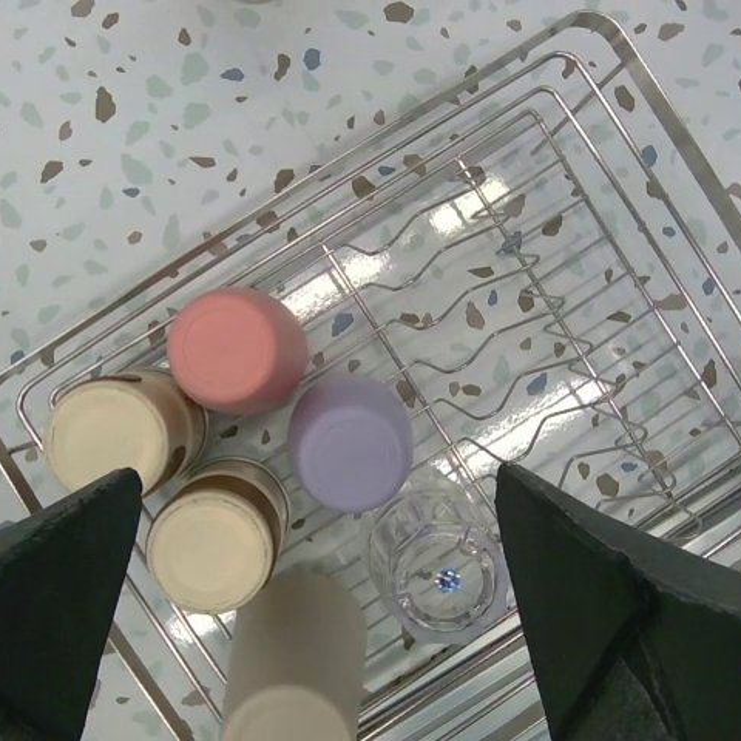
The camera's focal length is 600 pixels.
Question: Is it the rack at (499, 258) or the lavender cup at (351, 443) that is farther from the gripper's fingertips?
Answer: The rack.

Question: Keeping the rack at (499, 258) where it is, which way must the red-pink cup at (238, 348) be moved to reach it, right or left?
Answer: Right.

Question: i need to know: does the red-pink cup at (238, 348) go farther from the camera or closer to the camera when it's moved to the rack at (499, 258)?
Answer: Farther.

